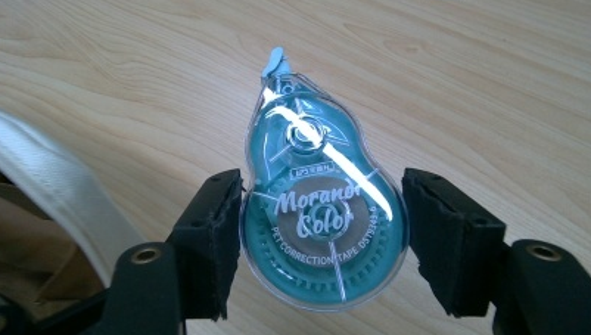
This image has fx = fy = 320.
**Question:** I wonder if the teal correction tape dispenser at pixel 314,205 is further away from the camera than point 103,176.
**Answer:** No

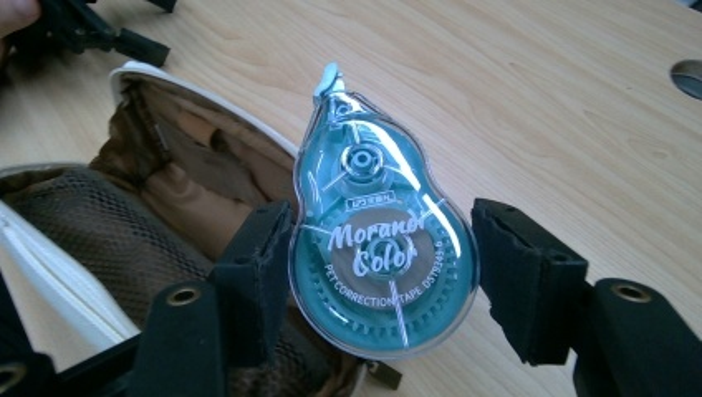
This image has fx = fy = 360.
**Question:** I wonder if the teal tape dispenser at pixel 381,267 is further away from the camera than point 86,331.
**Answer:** No

